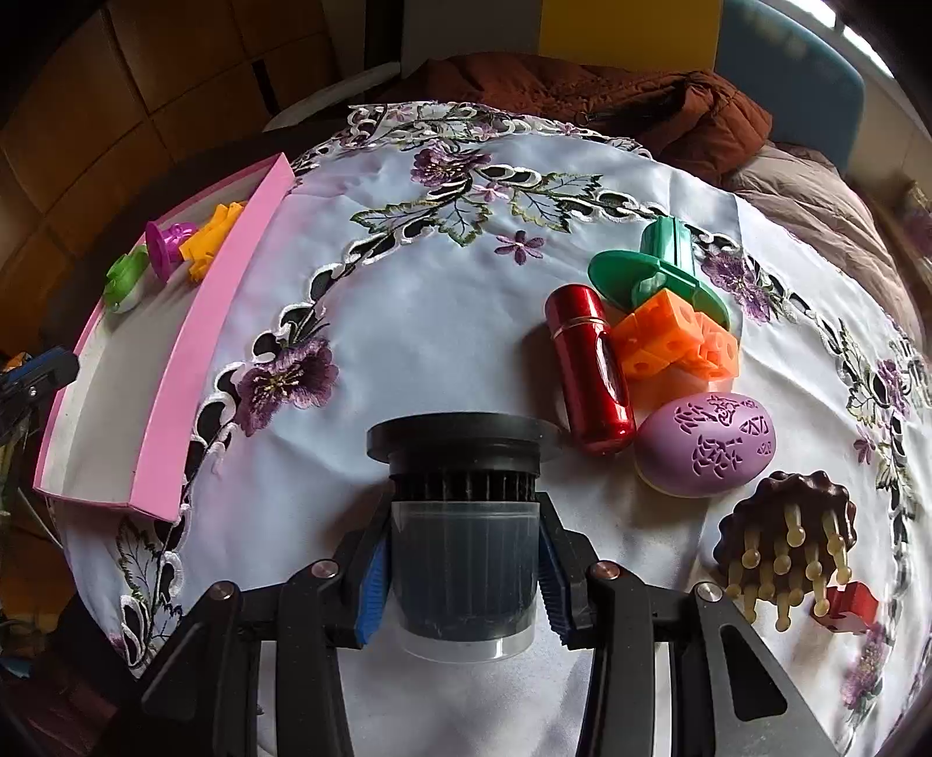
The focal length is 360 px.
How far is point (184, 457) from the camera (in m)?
0.131
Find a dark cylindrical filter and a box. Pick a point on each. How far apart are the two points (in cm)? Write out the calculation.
Dark cylindrical filter: at (463, 524), depth: about 8.2 cm
Box: at (169, 379), depth: about 12.3 cm
Difference in the image plane: about 14.1 cm
Depth difference = 12.3 - 8.2 = 4.1 cm
Straight-line distance = sqrt(difference in the image plane^2 + depth difference^2) = sqrt(14.1^2 + 4.1^2) = 14.7 cm
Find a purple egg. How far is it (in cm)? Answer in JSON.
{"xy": [708, 446], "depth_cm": 10.6}
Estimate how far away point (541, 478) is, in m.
0.131
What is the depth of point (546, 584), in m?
0.086
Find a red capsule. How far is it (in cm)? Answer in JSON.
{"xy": [592, 373], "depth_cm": 12.6}
